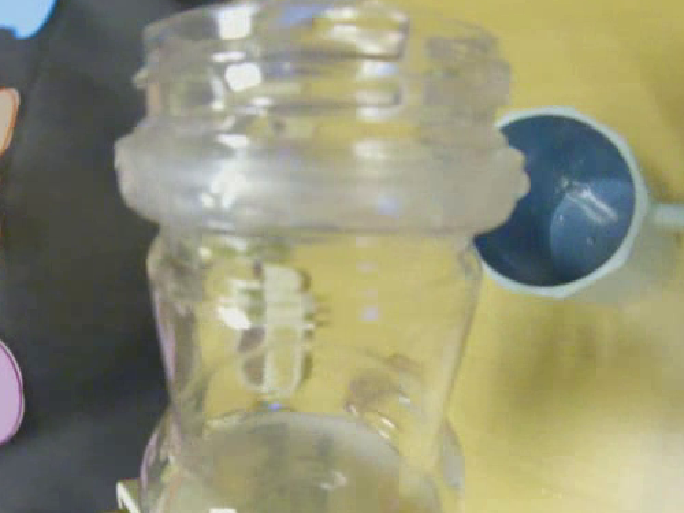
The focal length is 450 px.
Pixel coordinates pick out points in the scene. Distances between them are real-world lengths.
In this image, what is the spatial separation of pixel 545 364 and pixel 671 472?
0.11 metres

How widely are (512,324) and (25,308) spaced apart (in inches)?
29.08

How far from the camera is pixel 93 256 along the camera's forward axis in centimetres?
70.1

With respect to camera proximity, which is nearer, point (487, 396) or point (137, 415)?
point (487, 396)

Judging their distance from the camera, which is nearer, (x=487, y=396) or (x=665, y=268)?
(x=665, y=268)

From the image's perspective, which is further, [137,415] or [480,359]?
[137,415]

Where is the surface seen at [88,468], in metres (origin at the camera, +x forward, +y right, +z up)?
(0.676, -0.498, -0.450)

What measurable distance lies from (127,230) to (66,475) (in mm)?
558

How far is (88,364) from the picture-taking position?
692mm

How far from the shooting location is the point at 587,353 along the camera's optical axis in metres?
0.23

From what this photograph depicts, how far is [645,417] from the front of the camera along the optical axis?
7.31 inches

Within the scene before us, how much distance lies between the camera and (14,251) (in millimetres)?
614

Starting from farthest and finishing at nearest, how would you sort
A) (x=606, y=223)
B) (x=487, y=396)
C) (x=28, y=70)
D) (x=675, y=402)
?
(x=28, y=70) → (x=487, y=396) → (x=606, y=223) → (x=675, y=402)

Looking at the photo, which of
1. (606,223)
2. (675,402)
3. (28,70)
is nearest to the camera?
(675,402)

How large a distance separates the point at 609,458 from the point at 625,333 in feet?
0.27

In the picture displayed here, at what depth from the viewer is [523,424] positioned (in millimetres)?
246

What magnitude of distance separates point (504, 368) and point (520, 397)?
2.4 cm

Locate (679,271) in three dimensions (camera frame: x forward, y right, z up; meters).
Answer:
(0.189, 0.178, 0.004)

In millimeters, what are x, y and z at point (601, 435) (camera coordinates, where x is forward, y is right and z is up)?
(203, 150, -105)

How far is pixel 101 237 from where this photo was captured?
0.71 meters

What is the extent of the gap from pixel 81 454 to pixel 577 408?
846 mm

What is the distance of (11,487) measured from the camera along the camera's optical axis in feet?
1.87

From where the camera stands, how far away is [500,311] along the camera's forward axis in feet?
0.92
